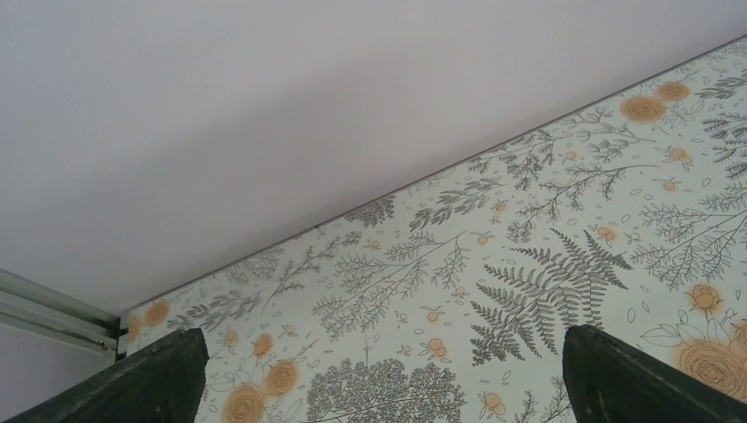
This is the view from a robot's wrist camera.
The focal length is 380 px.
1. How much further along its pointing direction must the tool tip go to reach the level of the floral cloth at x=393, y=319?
Around 7.8in to go.
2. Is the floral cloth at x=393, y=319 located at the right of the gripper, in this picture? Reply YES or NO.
YES
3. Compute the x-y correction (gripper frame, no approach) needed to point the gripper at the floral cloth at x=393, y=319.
It's 0.5in to the right and 6.4in down.
